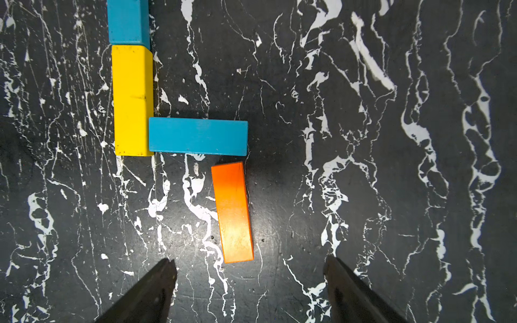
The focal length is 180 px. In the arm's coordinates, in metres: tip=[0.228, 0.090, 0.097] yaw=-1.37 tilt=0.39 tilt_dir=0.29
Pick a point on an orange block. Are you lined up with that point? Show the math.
Orange block: pixel (232, 212)
Where the gripper would land: (255, 210)
Error right in the picture: about -0.021 m
Error up in the picture: about 0.002 m
Picture right, in the arm's axes = (cos(yaw), sin(yaw)) = (cos(-1.37), sin(-1.37)) = (0.199, -0.980)
Picture up, in the arm's axes = (-sin(yaw), cos(yaw)) = (0.980, 0.199)
Move = error right * picture right + error up * picture up = -0.021 * (0.199, -0.980) + 0.002 * (0.980, 0.199) = (-0.002, 0.021) m
Target = tip + move = (0.228, 0.090) + (-0.002, 0.021) = (0.226, 0.111) m
Distance to move = sqrt((-0.002)^2 + 0.021^2) = 0.021 m
Lined up (within 0.02 m)? 0.021 >= 0.02, so no
